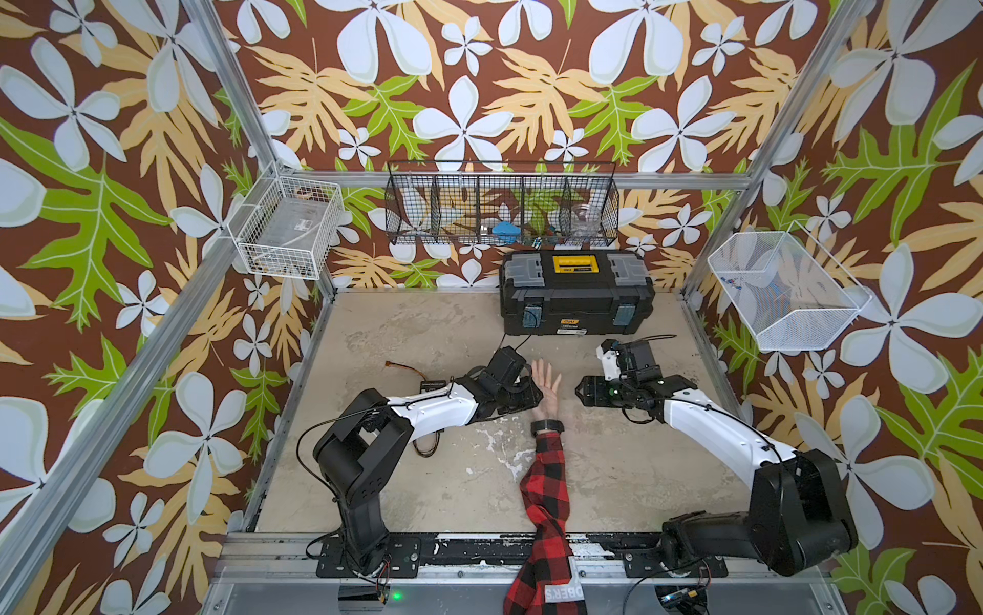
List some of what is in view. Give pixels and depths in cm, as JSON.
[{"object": "black deli toolbox", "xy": [542, 292], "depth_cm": 98.7}, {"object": "black wire basket", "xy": [479, 202], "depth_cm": 98.4}]
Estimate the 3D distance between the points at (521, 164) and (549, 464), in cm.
71.5
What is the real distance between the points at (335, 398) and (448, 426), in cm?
50.4
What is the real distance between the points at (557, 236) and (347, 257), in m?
0.65
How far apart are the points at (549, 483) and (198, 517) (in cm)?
67.4
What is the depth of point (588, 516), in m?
0.81
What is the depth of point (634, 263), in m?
1.06
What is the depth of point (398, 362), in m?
1.05
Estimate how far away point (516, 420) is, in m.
0.95
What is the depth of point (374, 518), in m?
0.61
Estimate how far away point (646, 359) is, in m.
0.70
